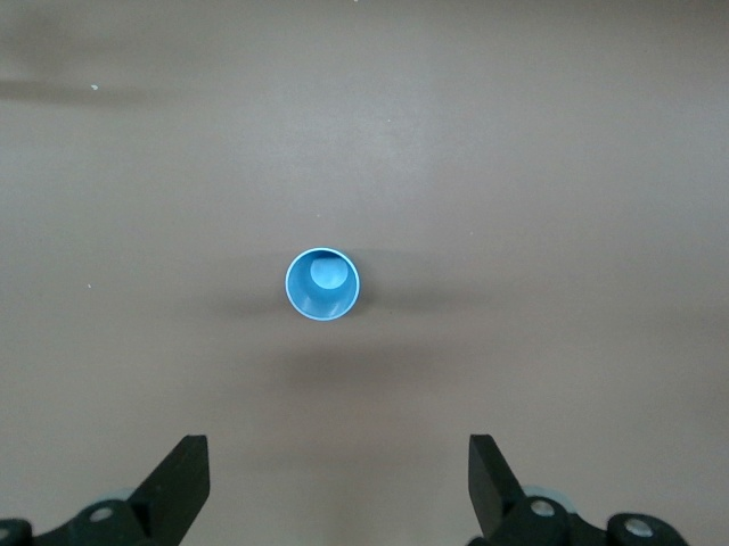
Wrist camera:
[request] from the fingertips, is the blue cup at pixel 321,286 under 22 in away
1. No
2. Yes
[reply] 2
